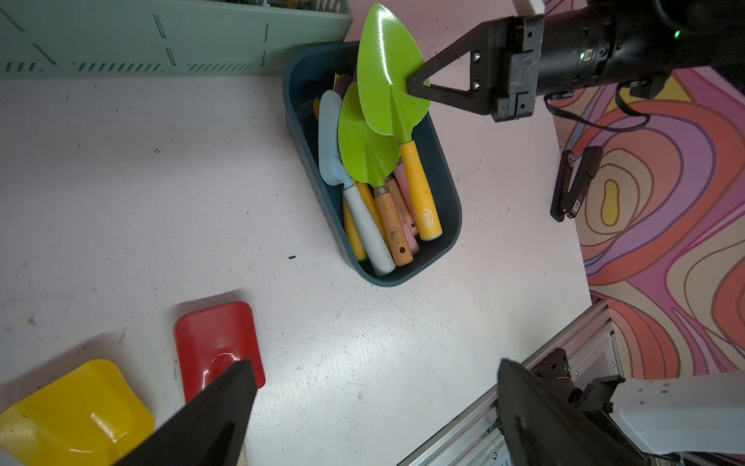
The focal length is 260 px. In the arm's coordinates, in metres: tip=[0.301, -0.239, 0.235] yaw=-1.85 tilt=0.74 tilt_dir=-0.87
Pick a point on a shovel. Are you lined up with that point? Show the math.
Shovel: at (389, 55)
Spot straight below the gripper: (283, 302)
Offset right in the image: about 0.071 m
Offset up in the image: about 0.222 m
Image right, in the arm's axes = (cos(yaw), sin(yaw)) = (cos(-1.85), sin(-1.85)) = (-0.276, -0.961)
Image up, in the arm's axes = (-sin(yaw), cos(yaw)) = (0.961, -0.276)
Move = offset right * image right + offset up * image up = 0.071 * (-0.276, -0.961) + 0.222 * (0.961, -0.276) = (0.194, -0.130) m
Target = tip + move = (0.301, -0.239) + (0.194, -0.130) = (0.495, -0.369) m
Length of the move = sqrt(0.194^2 + (-0.130)^2) = 0.234 m
Lined up (within 0.02 m)? 0.234 >= 0.02, so no
